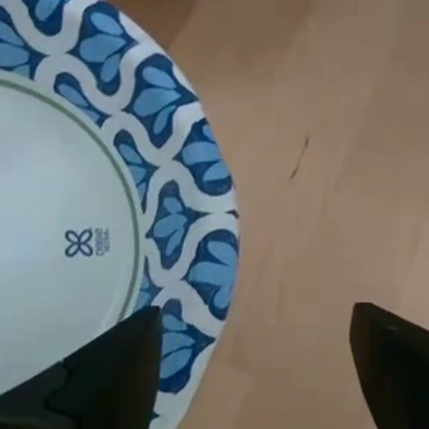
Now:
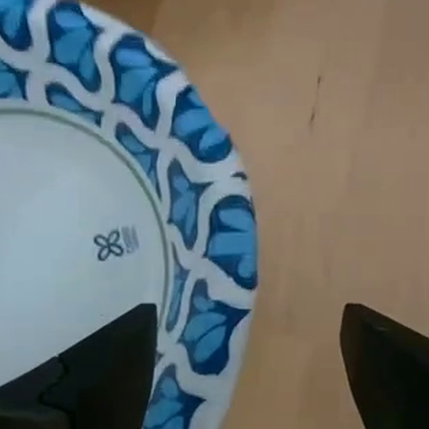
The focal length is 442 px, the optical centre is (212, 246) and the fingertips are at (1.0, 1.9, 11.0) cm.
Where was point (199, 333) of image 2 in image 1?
[165, 351]
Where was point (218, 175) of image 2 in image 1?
[215, 208]
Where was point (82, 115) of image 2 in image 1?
[85, 111]
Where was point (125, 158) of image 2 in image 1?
[117, 164]
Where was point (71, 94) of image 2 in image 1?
[81, 89]
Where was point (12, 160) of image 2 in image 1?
out of view
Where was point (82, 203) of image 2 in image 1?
[61, 197]
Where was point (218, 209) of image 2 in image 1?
[207, 239]
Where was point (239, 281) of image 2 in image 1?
[212, 310]
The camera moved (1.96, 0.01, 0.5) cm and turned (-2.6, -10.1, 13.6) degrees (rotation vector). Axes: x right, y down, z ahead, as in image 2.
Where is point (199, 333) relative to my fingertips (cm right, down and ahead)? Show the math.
Same point in image 1: (165, 351)
Lens distortion: small
With the camera's turn undone = (165, 351) rotated by (2.6, 10.1, -13.6) degrees = (266, 329)
Parallax in x = 266 - 199 = 67 px
Pixels from centre = 266 - 212 = 54 px
Depth = (focal length * move right - pixels from centre * move ahead) / parallax = (442 * 1.96 - 54 * 0.5) / 67 = (866.32 - 27) / 67 = 839.32 / 67 = 12.5 cm
Right of the camera = (x - centre x) * depth / focal length = (199 - 212) * 12.5 / 442 = -0.4 cm
Down from the camera = (y - centre y) * depth / focal length = (333 - 246) * 12.5 / 442 = 2.5 cm
Offset = (right, down, depth) - fingertips = (-0.4, 2.5, 12.5) - (1.0, 1.9, 11.0) = (-1.4, 0.6, 1.5) cm
Is that point where the fingertips would close? maybe
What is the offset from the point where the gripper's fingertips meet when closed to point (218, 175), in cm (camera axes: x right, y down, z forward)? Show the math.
Same point in image 1: (215, 208)
Lens distortion: small
With the camera's turn undone = (215, 208) rotated by (2.6, 10.1, -13.6) degrees = (282, 178)
Parallax in x = 282 - 218 = 64 px
Pixels from centre = 282 - 212 = 70 px
Depth = (focal length * move right - pixels from centre * move ahead) / parallax = (442 * 1.96 - 70 * 0.5) / 64 = (866.32 - 35) / 64 = 831.32 / 64 = 13.0 cm
Right of the camera = (x - centre x) * depth / focal length = (218 - 212) * 13.0 / 442 = 0.2 cm
Down from the camera = (y - centre y) * depth / focal length = (175 - 246) * 13.0 / 442 = -2.1 cm
Offset = (right, down, depth) - fingertips = (0.2, -2.1, 13.0) - (1.0, 1.9, 11.0) = (-0.8, -4.0, 2.0) cm
Is that point where the fingertips would close? no
